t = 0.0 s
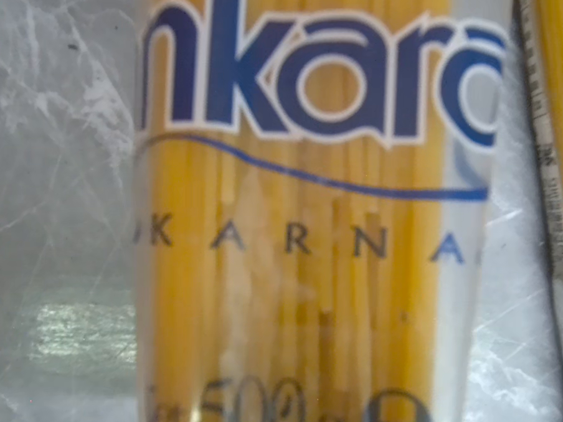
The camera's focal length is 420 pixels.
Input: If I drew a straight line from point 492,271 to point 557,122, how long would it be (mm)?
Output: 54mm
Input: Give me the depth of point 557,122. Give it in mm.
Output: 148mm
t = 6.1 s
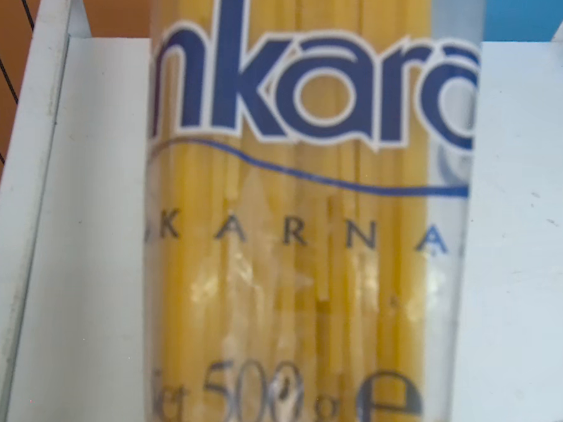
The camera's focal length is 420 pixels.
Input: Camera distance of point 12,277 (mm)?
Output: 109mm
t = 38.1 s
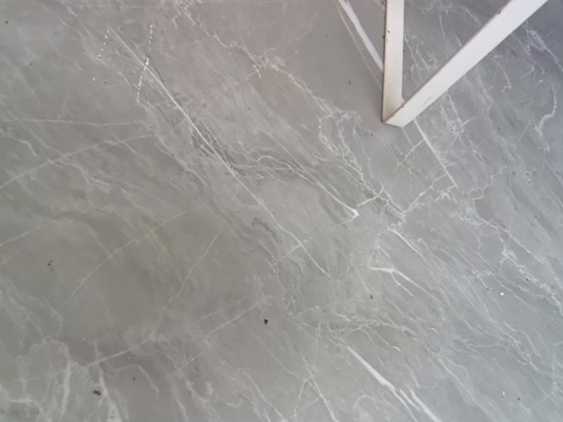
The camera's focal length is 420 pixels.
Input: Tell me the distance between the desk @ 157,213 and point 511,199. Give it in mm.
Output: 211mm
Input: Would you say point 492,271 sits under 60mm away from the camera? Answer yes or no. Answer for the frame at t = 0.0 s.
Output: No
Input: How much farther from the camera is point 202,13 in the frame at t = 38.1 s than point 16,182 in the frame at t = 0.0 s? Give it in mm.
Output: 93mm
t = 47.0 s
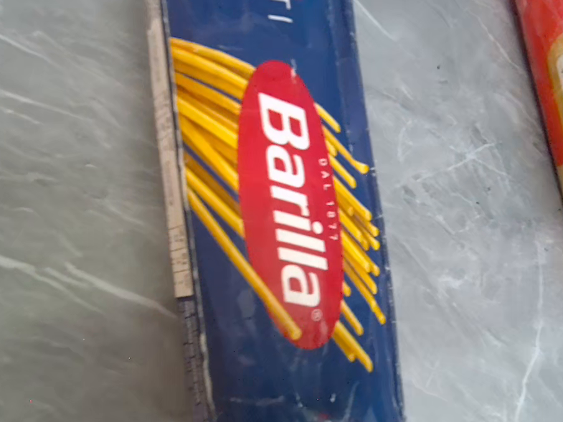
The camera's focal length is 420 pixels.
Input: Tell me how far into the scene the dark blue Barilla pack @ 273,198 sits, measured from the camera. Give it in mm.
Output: 128mm
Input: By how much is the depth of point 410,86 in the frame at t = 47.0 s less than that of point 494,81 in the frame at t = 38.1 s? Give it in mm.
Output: 81mm
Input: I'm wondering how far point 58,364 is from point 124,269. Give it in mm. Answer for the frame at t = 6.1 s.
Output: 33mm
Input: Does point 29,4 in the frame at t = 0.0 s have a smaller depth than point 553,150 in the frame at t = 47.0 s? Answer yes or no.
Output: Yes
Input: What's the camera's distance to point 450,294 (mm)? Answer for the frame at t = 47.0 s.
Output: 191mm
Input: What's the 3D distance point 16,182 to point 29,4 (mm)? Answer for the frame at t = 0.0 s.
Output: 52mm
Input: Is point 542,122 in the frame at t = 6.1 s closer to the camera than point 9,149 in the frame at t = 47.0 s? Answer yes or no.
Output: No
